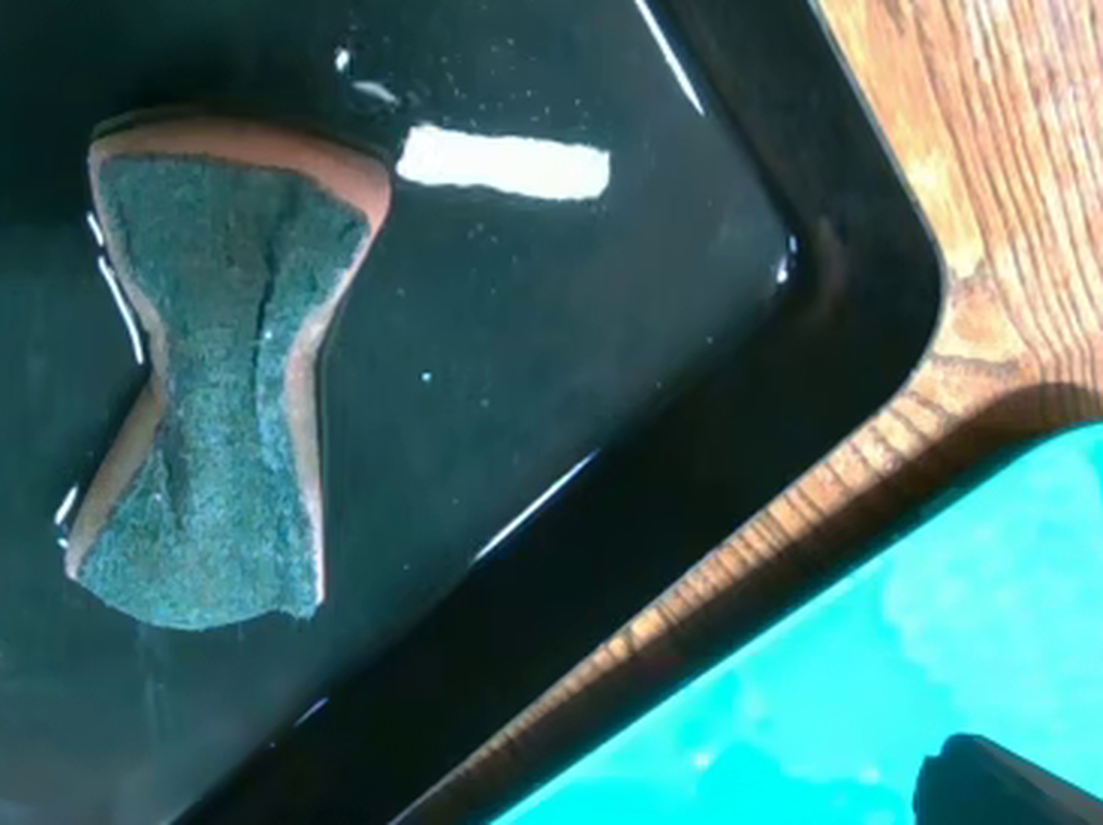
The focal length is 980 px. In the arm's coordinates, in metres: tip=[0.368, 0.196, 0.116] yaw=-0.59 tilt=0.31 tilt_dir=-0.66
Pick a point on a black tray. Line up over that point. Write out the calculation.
Black tray: pixel (803, 218)
Where the gripper would land: (283, 389)
Gap right in the picture: about 0.120 m
Gap up in the picture: about 0.015 m
Picture right, in the arm's axes = (cos(yaw), sin(yaw)) = (cos(-0.59), sin(-0.59)) = (0.831, -0.556)
Picture up, in the arm's axes = (-sin(yaw), cos(yaw)) = (0.556, 0.831)
Move = gap right * picture right + gap up * picture up = 0.120 * (0.831, -0.556) + 0.015 * (0.556, 0.831) = (0.108, -0.054) m
Goal = tip + move = (0.368, 0.196) + (0.108, -0.054) = (0.476, 0.142) m
Length of the move = sqrt(0.108^2 + (-0.054)^2) = 0.121 m
Lined up to begin with (within 0.02 m)? 0.121 >= 0.02, so no
